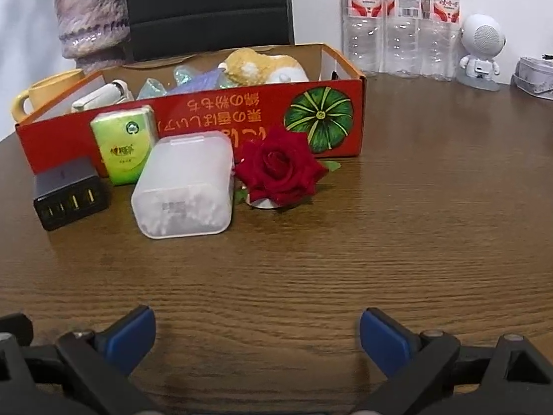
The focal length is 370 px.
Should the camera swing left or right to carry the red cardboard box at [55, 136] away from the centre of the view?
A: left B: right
B
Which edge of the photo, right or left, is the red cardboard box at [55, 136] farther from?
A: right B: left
A
